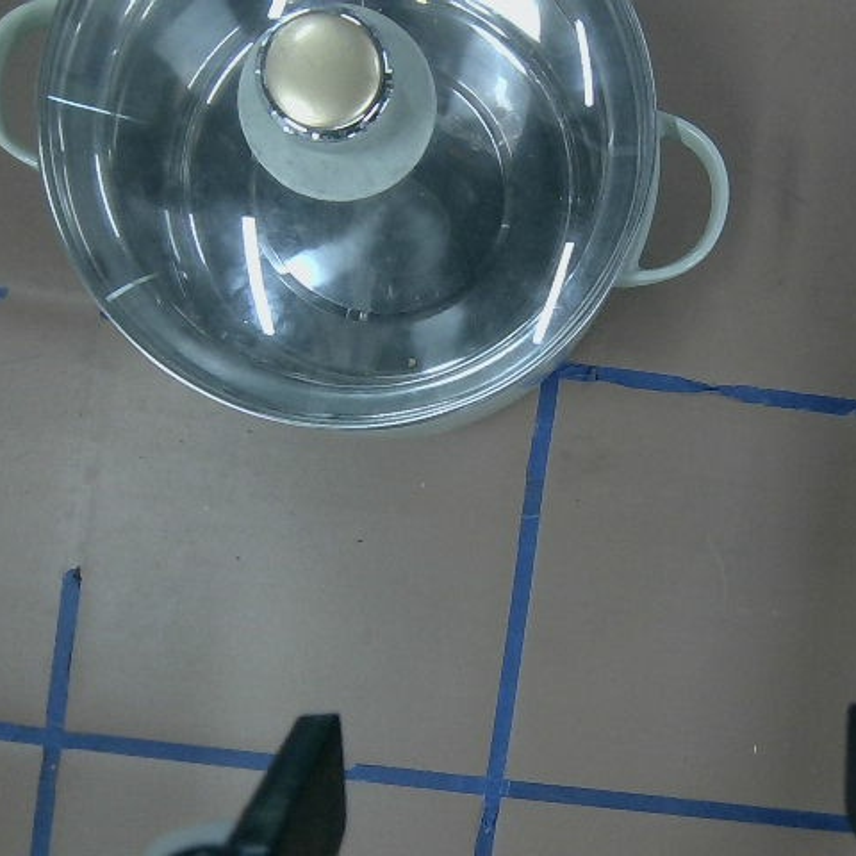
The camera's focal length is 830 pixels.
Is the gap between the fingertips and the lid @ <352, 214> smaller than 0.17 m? no
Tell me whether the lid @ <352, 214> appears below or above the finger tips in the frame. above
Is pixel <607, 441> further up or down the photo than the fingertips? up
